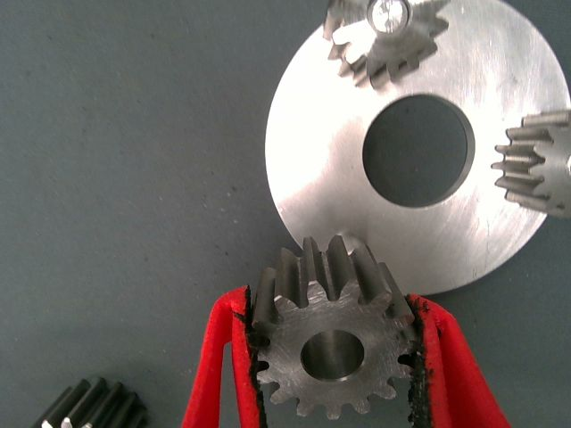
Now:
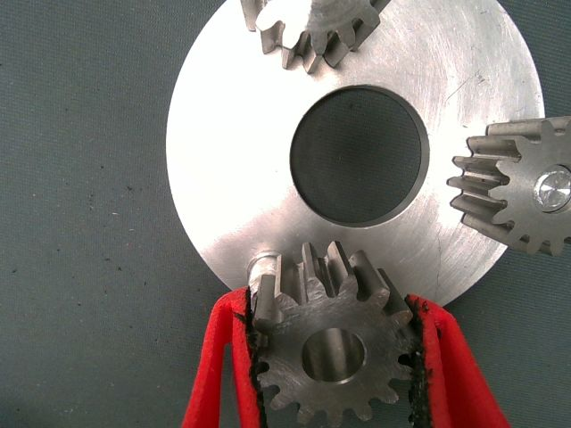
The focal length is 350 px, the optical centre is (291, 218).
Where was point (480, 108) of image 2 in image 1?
[515, 104]
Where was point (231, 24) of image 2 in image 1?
[313, 55]
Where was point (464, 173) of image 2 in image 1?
[505, 158]
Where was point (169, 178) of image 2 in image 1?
[265, 178]
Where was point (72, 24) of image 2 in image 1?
[190, 65]
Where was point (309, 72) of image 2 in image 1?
[375, 88]
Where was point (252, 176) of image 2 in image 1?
[333, 172]
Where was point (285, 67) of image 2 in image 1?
[356, 85]
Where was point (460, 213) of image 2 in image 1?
[504, 191]
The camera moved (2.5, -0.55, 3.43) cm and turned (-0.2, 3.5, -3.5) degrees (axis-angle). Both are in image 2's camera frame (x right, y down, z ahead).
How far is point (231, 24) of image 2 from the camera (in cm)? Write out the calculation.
In image 1: (313, 55)
Lens distortion: small
Without the rotation = (313, 55) rotated by (0.2, -3.5, 3.5) degrees = (302, 55)
Disparity in x = 302 - 231 = 71 px
Pixels from centre = 302 - 291 = 11 px
Depth = (focal length * move right - pixels from centre * move ahead) / disparity = (350 * 2.5 - 11 * 3.43) / 71 = (875 - 37.73) / 71 = 837.27 / 71 = 11.8 cm
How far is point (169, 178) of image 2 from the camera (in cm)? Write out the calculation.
In image 1: (265, 178)
Lens distortion: small
Without the rotation = (265, 178) rotated by (0.2, -3.5, 3.5) degrees = (246, 174)
Disparity in x = 246 - 169 = 77 px
Pixels from centre = 246 - 291 = -45 px
Depth = (focal length * move right - pixels from centre * move ahead) / disparity = (350 * 2.5 - (-45) * 3.43) / 77 = (875 - (-154.35)) / 77 = 1029.35 / 77 = 13.4 cm
